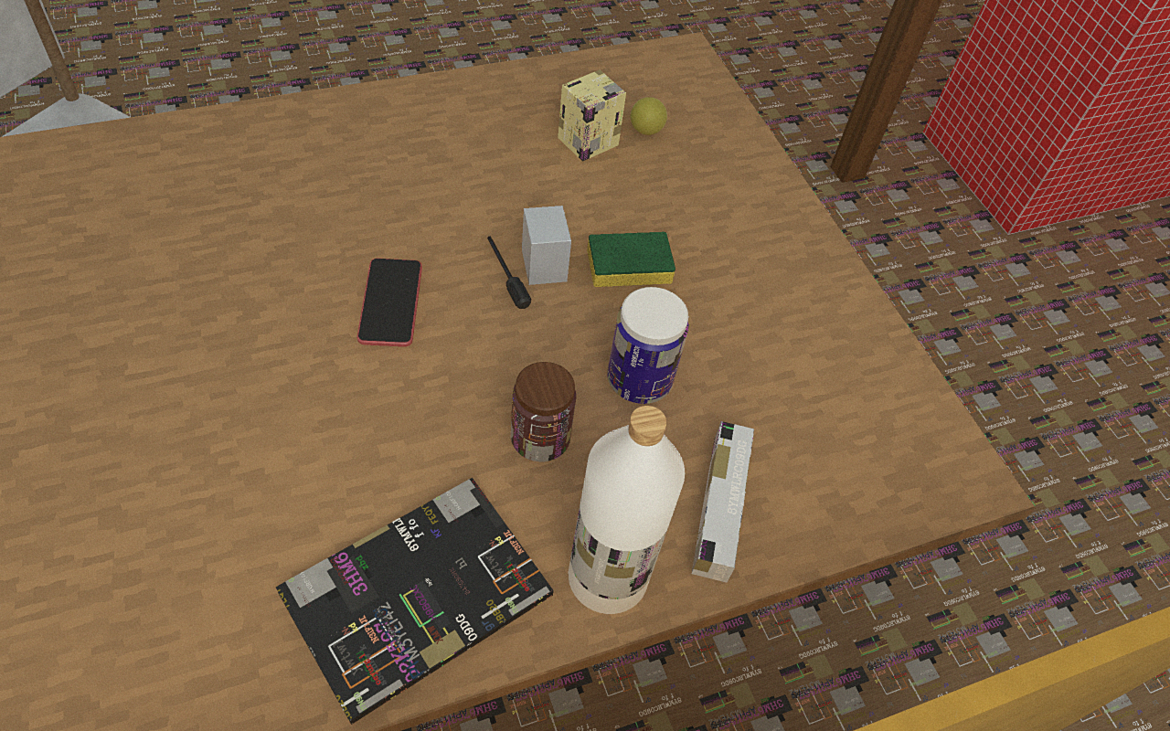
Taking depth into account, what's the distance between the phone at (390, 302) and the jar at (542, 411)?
31.3 centimetres
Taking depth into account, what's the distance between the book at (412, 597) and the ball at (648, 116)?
81.0 centimetres
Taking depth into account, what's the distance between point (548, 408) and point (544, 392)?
2.2 centimetres
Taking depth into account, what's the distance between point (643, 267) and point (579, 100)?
27.7 centimetres
